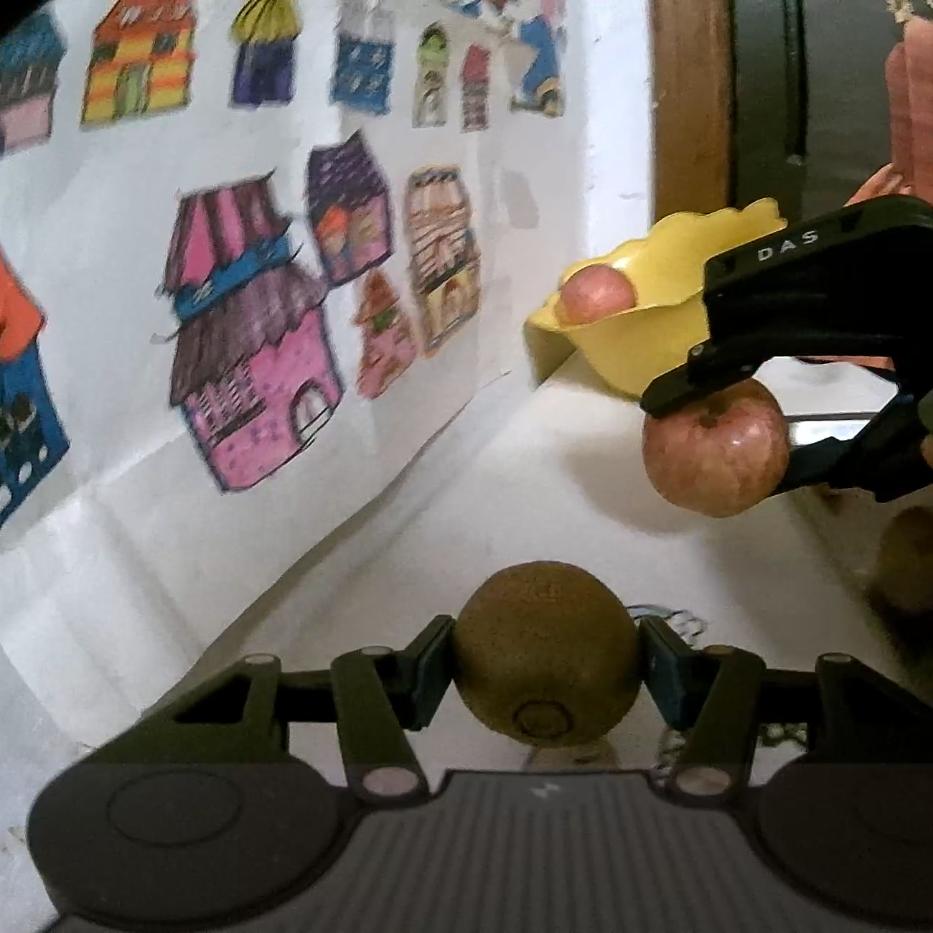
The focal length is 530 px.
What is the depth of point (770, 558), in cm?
26.2
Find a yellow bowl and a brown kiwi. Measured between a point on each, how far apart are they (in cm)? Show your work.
Yellow bowl: pixel (658, 324), depth ~ 33.3 cm
Brown kiwi: pixel (547, 652), depth ~ 11.8 cm
Offset in the image plane ~ 16.7 cm
Depth offset = 33.3 - 11.8 = 21.5 cm
Distance = sqrt(offset in the image plane**2 + depth offset**2) = sqrt(16.7**2 + 21.5**2) = 27.2 cm
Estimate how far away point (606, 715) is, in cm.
12.2
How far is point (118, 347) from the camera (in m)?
0.12
